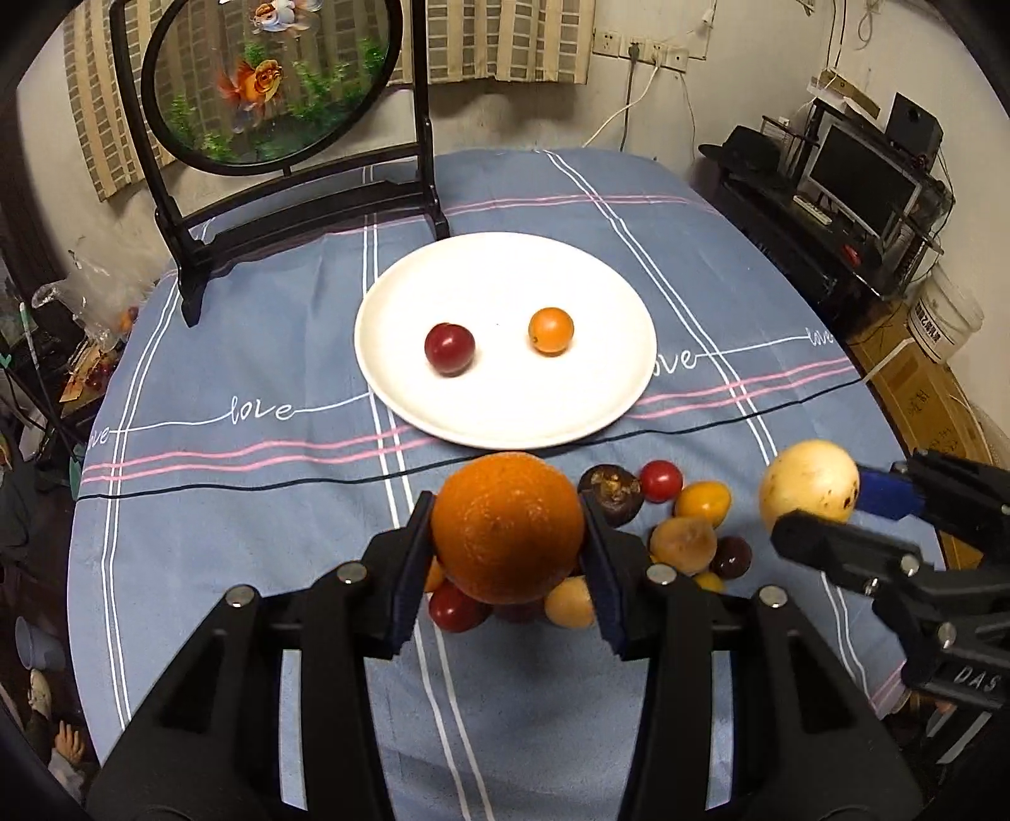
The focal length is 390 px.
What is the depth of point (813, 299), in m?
0.780
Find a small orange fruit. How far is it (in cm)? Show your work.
Location: (550, 331)
Edge pixels: (551, 307), (551, 356)
Apparent span = 356 − 307 = 49 px
Actual span ≈ 4.1 cm
Depth = focal length × actual span / apparent span = 390 × 4.1 / 49 = 32.6 cm
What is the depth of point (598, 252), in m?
0.412
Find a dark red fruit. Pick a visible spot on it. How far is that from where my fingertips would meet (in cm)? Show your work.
Where the fingertips would meet: pixel (503, 501), depth ≈ 13.1 cm
Dark red fruit: pixel (450, 349), depth ≈ 28.7 cm
Ahead = object depth − fingertip depth = 28.7 − 13.1 = 15.6 cm
Right of the fingertips ≈ -4.0 cm
Down from the fingertips ≈ -7.3 cm
Total distance = √(ahead² + right² + down²) = √(15.6² + (-4.0)² + (-7.3)²) = 17.7 cm
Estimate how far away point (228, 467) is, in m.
0.256
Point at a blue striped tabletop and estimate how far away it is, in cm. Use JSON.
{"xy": [252, 504], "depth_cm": 24.2}
